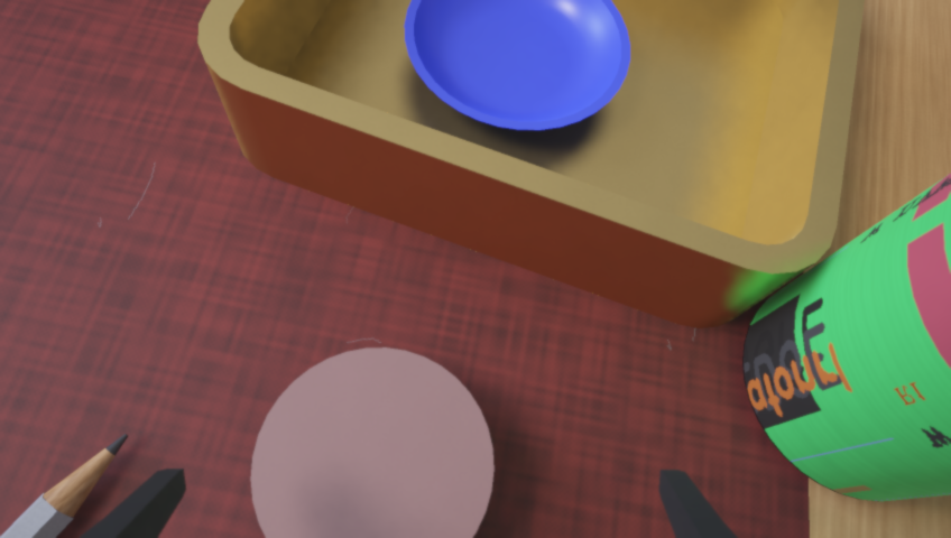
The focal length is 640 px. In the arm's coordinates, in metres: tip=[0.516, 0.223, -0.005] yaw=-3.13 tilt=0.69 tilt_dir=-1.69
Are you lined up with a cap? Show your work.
Cap: pixel (372, 452)
Where the gripper would land if it went straight down: (417, 494)
Error right in the image ≈ -0.011 m
Error up in the image ≈ 0.010 m
Image right, in the arm's axes = (cos(yaw), sin(yaw)) = (cos(-3.13), sin(-3.13)) = (-1.000, -0.012)
Image up, in the arm's axes = (-sin(yaw), cos(yaw)) = (0.012, -1.000)
Move = error right · image right + error up · image up = -0.011 · (-1.000, -0.012) + 0.010 · (0.012, -1.000) = (0.011, -0.010) m
Target = tip + move = (0.516, 0.223) + (0.011, -0.010) = (0.527, 0.213) m
Distance to move = √(0.011² + (-0.010)²) = 0.015 m
Lined up (within 0.02 m)? 0.015 < 0.02, so yes
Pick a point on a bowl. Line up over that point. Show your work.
Bowl: pixel (519, 57)
Where the gripper would land if it went straight down: (417, 494)
Error right in the image ≈ 0.031 m
Error up in the image ≈ 0.145 m
Image right, in the arm's axes = (cos(yaw), sin(yaw)) = (cos(-3.13), sin(-3.13)) = (-1.000, -0.012)
Image up, in the arm's axes = (-sin(yaw), cos(yaw)) = (0.012, -1.000)
Move = error right · image right + error up · image up = 0.031 · (-1.000, -0.012) + 0.145 · (0.012, -1.000) = (-0.029, -0.145) m
Target = tip + move = (0.516, 0.223) + (-0.029, -0.145) = (0.487, 0.078) m
Distance to move = √((-0.029)² + (-0.145)²) = 0.148 m
Lined up to begin with (within 0.02 m)? 0.148 ≥ 0.02, so no
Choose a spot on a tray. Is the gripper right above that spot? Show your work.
Tray: pixel (667, 140)
Where the gripper would land if it went straight down: (417, 494)
Error right in the image ≈ 0.081 m
Error up in the image ≈ 0.117 m
Image right, in the arm's axes = (cos(yaw), sin(yaw)) = (cos(-3.13), sin(-3.13)) = (-1.000, -0.012)
Image up, in the arm's axes = (-sin(yaw), cos(yaw)) = (0.012, -1.000)
Move = error right · image right + error up · image up = 0.081 · (-1.000, -0.012) + 0.117 · (0.012, -1.000) = (-0.080, -0.118) m
Target = tip + move = (0.516, 0.223) + (-0.080, -0.118) = (0.436, 0.105) m
Distance to move = √((-0.080)² + (-0.118)²) = 0.143 m
Lined up (within 0.02 m)? 0.143 ≥ 0.02, so no
